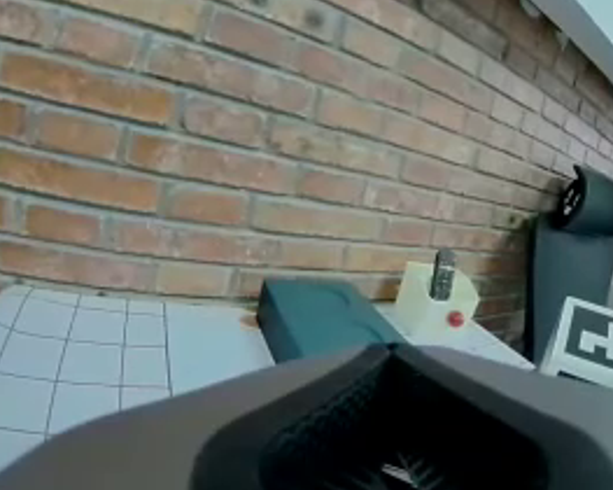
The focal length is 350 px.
Between point column 506, row 180 and point column 276, row 409, what's the distance?
[A] 78 centimeters [B] 39 centimeters
A
Which object, point column 276, row 409 or point column 555, row 185, has more distance to the camera?
[A] point column 555, row 185 [B] point column 276, row 409
A
distance from point column 548, row 57 to point column 243, row 281?
[A] 42 centimeters [B] 80 centimeters
B
What's the as-the-crow-flies distance from point column 154, row 234 to point column 555, row 185?
[A] 93 centimeters [B] 43 centimeters
A
Is it more than 130 centimeters from the camera to point column 506, row 180?
[A] No [B] Yes
A
Would you say point column 154, row 234 lies more than 22 centimeters from where the camera is?
[A] Yes [B] No
A
